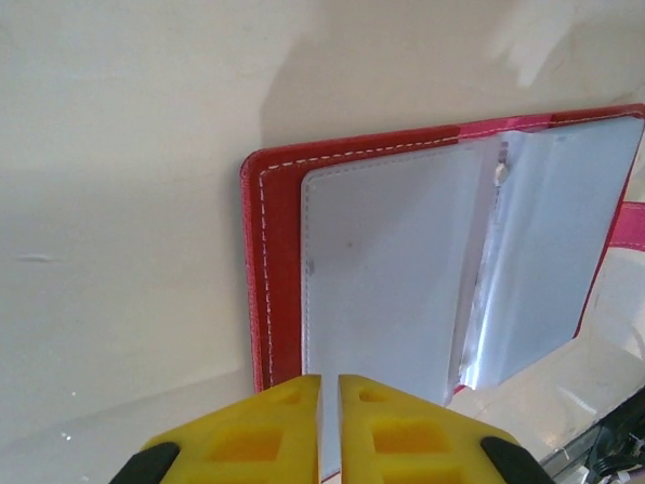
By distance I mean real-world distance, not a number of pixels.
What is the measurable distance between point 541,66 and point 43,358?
0.462 ft

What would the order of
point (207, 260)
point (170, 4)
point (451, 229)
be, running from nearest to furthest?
point (170, 4) → point (207, 260) → point (451, 229)

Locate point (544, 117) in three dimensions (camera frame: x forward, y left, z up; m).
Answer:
(0.126, -0.067, 0.037)

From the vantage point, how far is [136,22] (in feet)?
0.213

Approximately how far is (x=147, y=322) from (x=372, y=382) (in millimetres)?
47

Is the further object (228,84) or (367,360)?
(367,360)

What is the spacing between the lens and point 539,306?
0.157 meters

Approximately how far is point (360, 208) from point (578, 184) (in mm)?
89

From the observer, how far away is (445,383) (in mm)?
146

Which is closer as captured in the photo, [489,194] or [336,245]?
[336,245]

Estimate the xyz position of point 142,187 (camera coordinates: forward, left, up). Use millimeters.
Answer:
(75, 32, 10)

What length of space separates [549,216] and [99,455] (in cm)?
14.1

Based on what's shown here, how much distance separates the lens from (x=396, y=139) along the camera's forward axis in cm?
9.7

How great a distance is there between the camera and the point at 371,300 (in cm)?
10.7

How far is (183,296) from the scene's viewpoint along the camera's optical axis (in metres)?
0.088

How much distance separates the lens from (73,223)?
0.234 feet

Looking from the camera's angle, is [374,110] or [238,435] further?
[374,110]

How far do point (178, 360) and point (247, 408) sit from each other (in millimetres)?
26

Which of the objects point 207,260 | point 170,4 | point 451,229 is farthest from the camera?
point 451,229

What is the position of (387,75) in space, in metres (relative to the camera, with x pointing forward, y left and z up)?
(0.093, -0.014, 0.037)

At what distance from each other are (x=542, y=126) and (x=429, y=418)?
97 millimetres

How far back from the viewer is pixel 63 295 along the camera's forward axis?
0.075 meters

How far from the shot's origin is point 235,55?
75 mm
